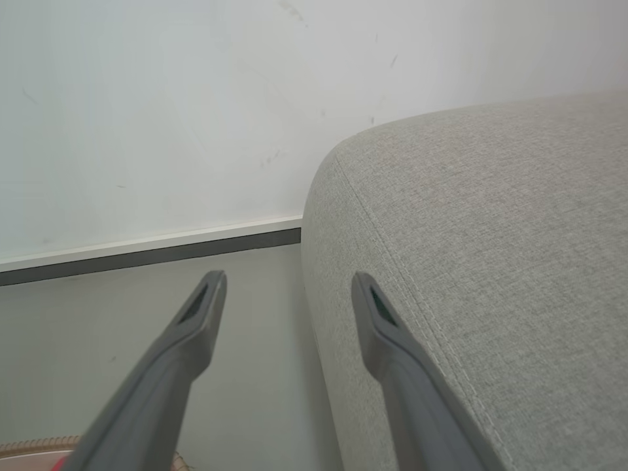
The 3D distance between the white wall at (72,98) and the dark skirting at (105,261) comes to 33.4 cm.
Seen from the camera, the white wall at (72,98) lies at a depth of 48.3 cm.
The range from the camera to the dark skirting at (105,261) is 66.2 cm.
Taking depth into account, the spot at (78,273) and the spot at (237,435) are 52.1 cm apart.
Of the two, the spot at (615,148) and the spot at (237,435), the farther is the spot at (237,435).
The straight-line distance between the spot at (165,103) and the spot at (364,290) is 54.0 cm.
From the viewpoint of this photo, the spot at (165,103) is 51.5 cm away.
